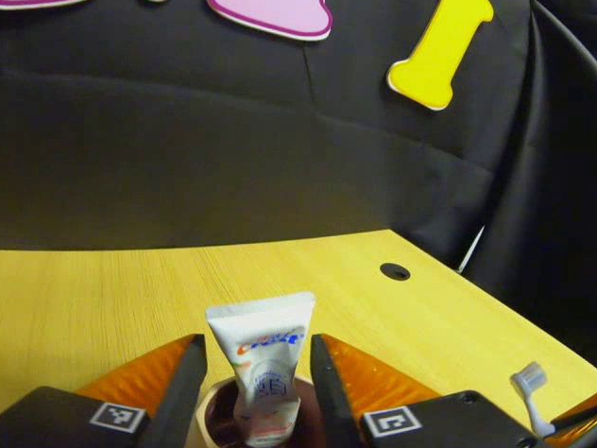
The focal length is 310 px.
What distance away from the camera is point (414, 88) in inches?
15.53

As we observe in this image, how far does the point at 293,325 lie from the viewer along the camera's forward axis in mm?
105

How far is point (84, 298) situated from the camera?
0.873ft

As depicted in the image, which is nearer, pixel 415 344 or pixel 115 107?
pixel 115 107

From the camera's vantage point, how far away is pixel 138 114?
245 mm

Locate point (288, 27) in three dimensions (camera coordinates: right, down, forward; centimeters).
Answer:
(-0.4, -22.9, 25.2)

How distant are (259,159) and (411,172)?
0.305 metres

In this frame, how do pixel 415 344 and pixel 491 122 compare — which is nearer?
pixel 415 344

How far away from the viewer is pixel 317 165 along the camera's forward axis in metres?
0.398

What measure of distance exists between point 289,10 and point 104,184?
0.291m

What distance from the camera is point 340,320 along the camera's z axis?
326mm

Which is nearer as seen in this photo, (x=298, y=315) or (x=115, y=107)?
(x=298, y=315)

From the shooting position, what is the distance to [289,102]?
0.316 m

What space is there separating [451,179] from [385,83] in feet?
1.086

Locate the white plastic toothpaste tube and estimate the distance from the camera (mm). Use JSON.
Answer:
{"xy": [263, 377], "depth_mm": 112}

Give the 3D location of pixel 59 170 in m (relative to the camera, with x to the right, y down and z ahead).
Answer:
(-0.245, -0.060, 0.235)

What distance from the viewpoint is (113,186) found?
284mm

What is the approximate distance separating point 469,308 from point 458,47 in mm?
475
